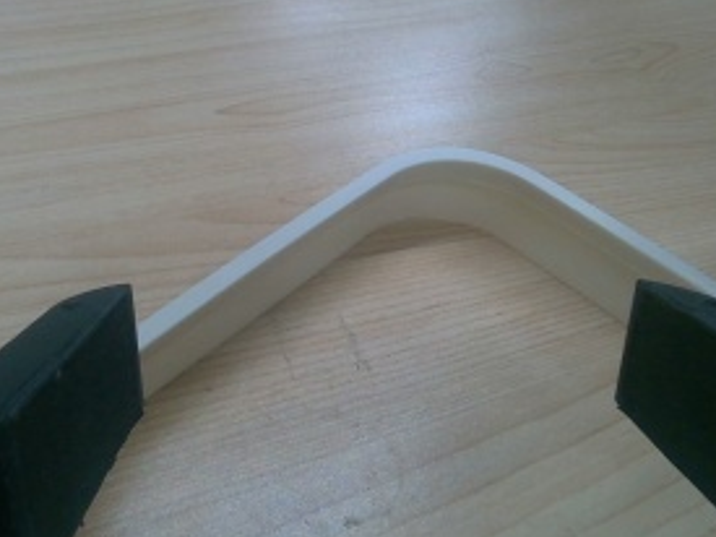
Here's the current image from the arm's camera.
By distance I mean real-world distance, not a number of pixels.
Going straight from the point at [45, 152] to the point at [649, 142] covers 25.4 cm.
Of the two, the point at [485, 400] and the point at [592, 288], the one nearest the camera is the point at [485, 400].
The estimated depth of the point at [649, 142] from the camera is 26.3 cm.
